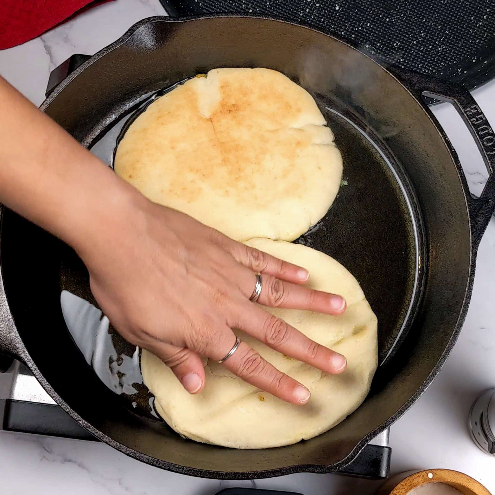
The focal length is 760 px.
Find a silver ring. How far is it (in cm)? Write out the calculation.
Position in the image: (256, 288)
Edge pixels: (253, 302), (260, 273)
Span in pixels = sqrt((260 - 253)**2 + (302 - 273)**2) = 30 px
Physical span ~ 1.8 cm
Distance = focal length * physical span / span in pixels = 760 * 1.8 / 30 = 45.6 cm
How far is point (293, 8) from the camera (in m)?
0.572
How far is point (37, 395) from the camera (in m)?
0.494
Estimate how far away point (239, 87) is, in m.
0.550
